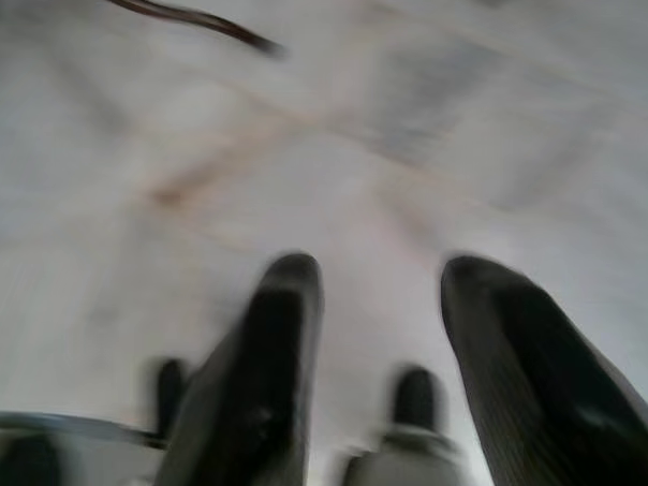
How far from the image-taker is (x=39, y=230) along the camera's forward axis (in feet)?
2.540

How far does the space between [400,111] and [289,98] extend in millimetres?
200

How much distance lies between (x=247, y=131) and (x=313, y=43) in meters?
0.210

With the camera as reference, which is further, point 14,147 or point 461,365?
point 14,147

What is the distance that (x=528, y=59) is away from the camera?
30.31 inches

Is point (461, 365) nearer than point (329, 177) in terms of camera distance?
Yes

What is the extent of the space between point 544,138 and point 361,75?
1.106ft

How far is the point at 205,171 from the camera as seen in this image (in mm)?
755

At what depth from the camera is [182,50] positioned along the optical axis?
80.1 cm

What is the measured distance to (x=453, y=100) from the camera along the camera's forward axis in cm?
75.5

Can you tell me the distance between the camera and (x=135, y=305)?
73.0 centimetres

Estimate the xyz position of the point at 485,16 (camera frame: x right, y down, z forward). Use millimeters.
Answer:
(297, -417, 788)

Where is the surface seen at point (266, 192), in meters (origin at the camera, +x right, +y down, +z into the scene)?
(-0.100, -0.087, 0.740)

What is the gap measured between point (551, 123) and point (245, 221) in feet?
1.826

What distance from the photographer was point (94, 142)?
78.4cm

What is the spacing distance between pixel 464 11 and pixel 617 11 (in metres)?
0.275

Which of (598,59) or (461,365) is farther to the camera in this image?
(598,59)

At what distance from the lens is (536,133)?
2.426ft

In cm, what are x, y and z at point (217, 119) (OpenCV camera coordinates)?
(-19.4, -22.3, 77.0)

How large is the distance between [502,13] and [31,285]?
39.09 inches

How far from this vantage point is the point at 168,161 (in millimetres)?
765
